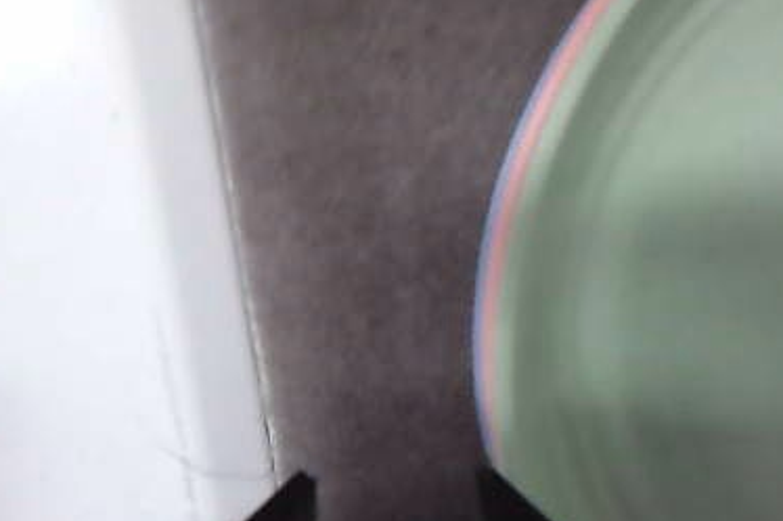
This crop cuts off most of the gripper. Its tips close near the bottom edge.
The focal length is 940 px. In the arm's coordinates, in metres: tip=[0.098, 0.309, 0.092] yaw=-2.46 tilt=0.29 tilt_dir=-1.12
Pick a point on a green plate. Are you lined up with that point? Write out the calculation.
Green plate: at (763, 289)
Spot straight below the gripper: (370, 387)
Error right in the picture ≈ 0.078 m
Error up in the picture ≈ 0.022 m
Picture right, in the arm's axes = (cos(yaw), sin(yaw)) = (cos(-2.46), sin(-2.46)) = (-0.777, -0.630)
Picture up, in the arm's axes = (-sin(yaw), cos(yaw)) = (0.630, -0.777)
Move = error right × picture right + error up × picture up = 0.078 × (-0.777, -0.630) + 0.022 × (0.630, -0.777) = (-0.047, -0.066) m
New position = tip + move = (0.098, 0.309) + (-0.047, -0.066) = (0.051, 0.243) m
Distance to move = √((-0.047)² + (-0.066)²) = 0.081 m
Lined up (within 0.02 m)? 0.081 ≥ 0.02, so no
